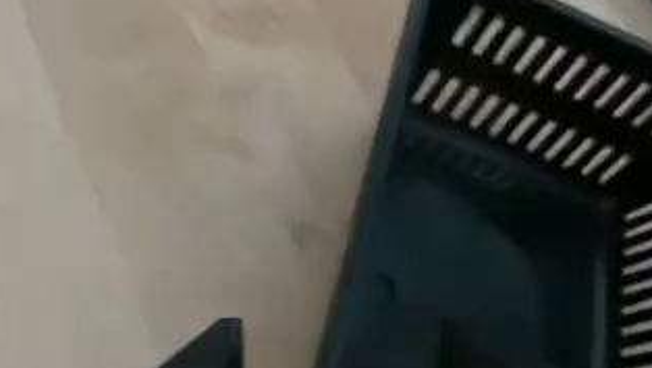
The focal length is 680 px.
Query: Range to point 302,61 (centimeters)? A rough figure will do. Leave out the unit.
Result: 22
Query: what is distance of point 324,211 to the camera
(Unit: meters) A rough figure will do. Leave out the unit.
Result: 0.19
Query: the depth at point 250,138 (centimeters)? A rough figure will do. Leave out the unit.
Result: 20
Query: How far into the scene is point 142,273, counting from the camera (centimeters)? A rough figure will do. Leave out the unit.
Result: 17
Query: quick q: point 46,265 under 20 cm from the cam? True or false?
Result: True
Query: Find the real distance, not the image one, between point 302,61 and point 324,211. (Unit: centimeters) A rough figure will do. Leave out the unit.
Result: 5
